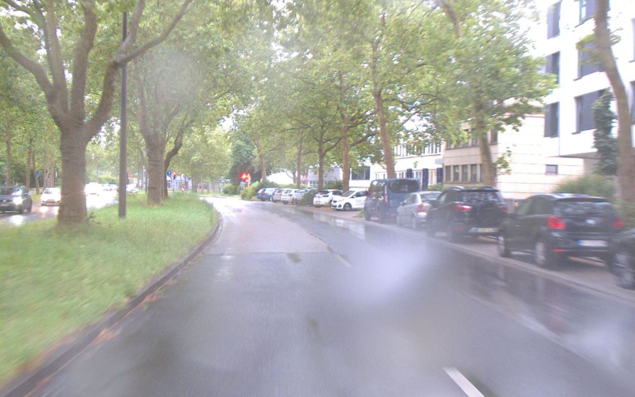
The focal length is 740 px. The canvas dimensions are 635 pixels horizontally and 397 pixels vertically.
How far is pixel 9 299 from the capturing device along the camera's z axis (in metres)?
8.40

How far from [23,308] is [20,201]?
133ft

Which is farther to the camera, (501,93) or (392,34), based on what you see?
(392,34)

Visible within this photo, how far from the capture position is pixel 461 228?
70.2 feet

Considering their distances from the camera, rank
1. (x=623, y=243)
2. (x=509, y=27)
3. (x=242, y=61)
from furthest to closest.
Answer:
1. (x=242, y=61)
2. (x=509, y=27)
3. (x=623, y=243)

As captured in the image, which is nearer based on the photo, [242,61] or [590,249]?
[590,249]

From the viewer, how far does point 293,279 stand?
13.0 meters

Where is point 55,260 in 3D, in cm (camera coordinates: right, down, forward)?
(-464, 104, 1311)

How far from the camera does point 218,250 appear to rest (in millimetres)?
19554

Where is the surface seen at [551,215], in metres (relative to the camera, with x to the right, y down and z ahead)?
(4.65, 0.33, 14.69)

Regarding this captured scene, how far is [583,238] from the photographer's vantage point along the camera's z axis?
14358mm

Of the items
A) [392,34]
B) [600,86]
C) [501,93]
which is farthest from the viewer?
[600,86]

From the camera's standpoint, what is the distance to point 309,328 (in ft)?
27.7

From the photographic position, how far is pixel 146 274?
11.8 meters

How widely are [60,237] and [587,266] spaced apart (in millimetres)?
12331

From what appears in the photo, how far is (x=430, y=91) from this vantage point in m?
43.1

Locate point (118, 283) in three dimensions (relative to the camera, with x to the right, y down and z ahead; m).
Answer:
(-2.86, 1.17, 10.66)

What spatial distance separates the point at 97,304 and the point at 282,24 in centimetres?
1329

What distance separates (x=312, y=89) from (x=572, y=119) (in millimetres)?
19885

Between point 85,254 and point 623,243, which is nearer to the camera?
point 623,243

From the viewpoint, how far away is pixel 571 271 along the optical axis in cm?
1444

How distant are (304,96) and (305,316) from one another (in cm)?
5466

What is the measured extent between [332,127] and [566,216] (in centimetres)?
4794
